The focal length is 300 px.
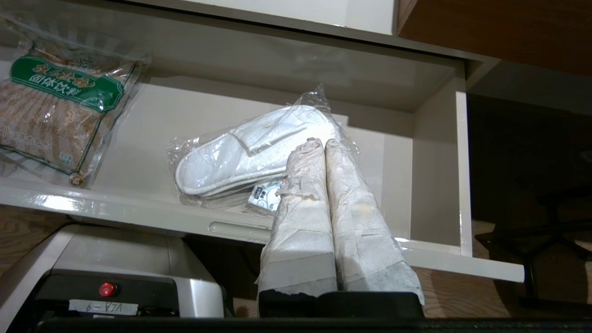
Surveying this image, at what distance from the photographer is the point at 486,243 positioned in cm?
90.1

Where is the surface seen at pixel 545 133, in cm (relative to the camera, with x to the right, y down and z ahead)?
(85.9, -12.2, 103.1)

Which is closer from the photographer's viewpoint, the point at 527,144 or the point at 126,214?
the point at 126,214

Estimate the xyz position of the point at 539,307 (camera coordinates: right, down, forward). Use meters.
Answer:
(0.698, 0.405, 0.860)

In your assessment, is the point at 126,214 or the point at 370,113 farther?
the point at 370,113

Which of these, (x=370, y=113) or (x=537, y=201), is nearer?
(x=370, y=113)

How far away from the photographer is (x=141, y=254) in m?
0.596

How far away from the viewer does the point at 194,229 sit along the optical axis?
329mm

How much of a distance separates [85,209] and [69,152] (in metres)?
0.205

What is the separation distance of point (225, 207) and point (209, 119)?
16.8 centimetres

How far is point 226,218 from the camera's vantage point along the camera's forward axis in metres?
0.334

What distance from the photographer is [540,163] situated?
39.20 inches

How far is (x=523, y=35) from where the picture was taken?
344 mm

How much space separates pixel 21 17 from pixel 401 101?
630 millimetres

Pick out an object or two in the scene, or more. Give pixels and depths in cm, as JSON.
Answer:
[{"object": "flat white packet", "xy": [265, 194], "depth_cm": 46.9}]

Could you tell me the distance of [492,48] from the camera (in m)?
0.371

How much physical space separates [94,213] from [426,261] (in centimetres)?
38.0

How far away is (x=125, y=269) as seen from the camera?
58.7 cm
